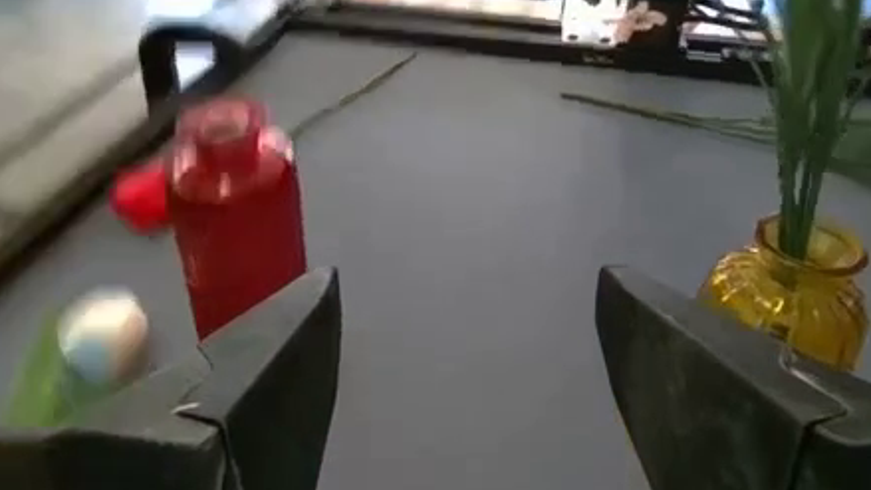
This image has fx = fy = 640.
> If I slice the image with a vertical cut through the gripper, which piece, right or left, would not contain the red vase seen at (x=239, y=211)?
Right
> Which way does the yellow vase seen at (x=790, y=290) travel if it's shoved inward, toward the photo's middle, left or right?
Left
> Picture this frame reflected across its horizontal center line. On which side of the red vase seen at (x=239, y=211), right or left, does the yellow vase seen at (x=790, y=290) land?
Right
> Tearing strips off a print of this image starting at its bottom, which of the red vase seen at (x=239, y=211) or the yellow vase seen at (x=790, y=290) is torn away first?
The yellow vase
